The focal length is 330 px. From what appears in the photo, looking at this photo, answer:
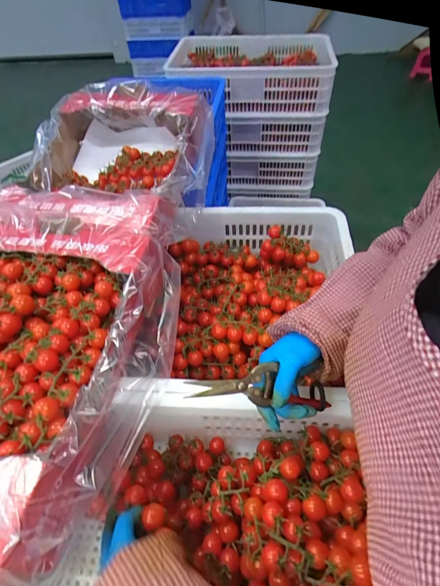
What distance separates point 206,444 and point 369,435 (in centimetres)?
34.1

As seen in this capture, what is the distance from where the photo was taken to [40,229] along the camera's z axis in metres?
0.52

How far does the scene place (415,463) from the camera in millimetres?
208

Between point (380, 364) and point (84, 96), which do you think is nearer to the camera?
point (380, 364)

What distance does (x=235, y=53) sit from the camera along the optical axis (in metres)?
1.41

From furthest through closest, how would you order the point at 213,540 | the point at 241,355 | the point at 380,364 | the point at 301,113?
the point at 301,113, the point at 241,355, the point at 213,540, the point at 380,364

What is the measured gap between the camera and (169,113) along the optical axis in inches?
27.19

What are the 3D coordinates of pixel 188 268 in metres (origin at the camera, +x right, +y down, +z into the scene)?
(-0.070, -0.054, 0.736)

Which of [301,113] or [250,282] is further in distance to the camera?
[301,113]

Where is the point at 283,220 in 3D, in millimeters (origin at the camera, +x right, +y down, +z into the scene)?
(137, -156, 708)

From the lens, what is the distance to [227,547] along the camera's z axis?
0.39 meters

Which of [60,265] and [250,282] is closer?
[60,265]

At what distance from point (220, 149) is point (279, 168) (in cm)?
34.7

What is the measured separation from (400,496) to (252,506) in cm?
22.8

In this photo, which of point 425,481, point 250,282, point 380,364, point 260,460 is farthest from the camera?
point 250,282

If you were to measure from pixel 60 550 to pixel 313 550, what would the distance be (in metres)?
0.25

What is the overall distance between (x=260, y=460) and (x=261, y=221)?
466 mm

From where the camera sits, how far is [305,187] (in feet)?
5.06

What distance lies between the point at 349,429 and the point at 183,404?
0.736 feet

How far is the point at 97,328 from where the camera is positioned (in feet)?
1.37

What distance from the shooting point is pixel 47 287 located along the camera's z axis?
0.47 metres

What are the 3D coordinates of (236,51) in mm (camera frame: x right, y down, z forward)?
(72, -1035, 1415)

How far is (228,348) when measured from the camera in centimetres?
57.5
